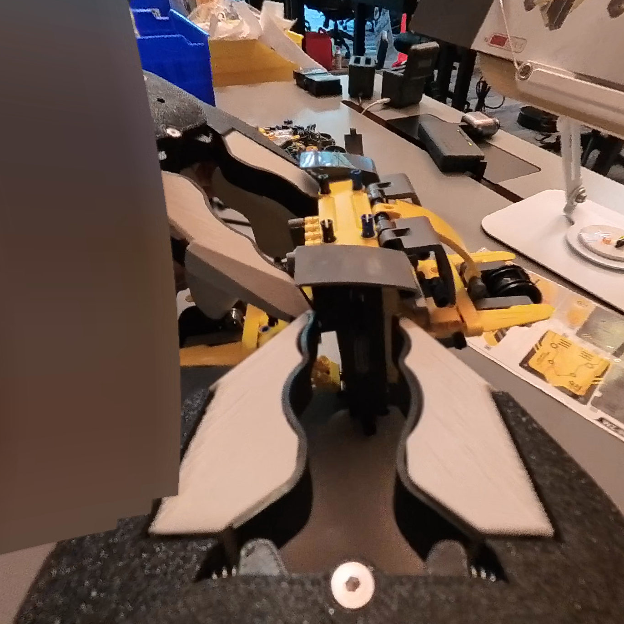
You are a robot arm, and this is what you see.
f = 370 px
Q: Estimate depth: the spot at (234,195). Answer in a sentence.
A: The photo places the spot at (234,195) at a depth of 0.227 m.
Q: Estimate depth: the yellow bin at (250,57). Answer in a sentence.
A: The photo places the yellow bin at (250,57) at a depth of 0.815 m.
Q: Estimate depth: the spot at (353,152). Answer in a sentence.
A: The photo places the spot at (353,152) at a depth of 0.518 m.
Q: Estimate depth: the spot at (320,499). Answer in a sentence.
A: The photo places the spot at (320,499) at a depth of 0.191 m.
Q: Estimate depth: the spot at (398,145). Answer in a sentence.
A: The photo places the spot at (398,145) at a depth of 0.563 m.
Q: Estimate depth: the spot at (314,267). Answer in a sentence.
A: The photo places the spot at (314,267) at a depth of 0.125 m.
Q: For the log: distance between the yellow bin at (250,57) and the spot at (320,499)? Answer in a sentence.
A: The yellow bin at (250,57) and the spot at (320,499) sit about 0.873 m from each other.
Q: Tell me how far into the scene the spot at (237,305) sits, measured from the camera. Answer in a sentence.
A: The z-distance from the camera to the spot at (237,305) is 0.202 m.
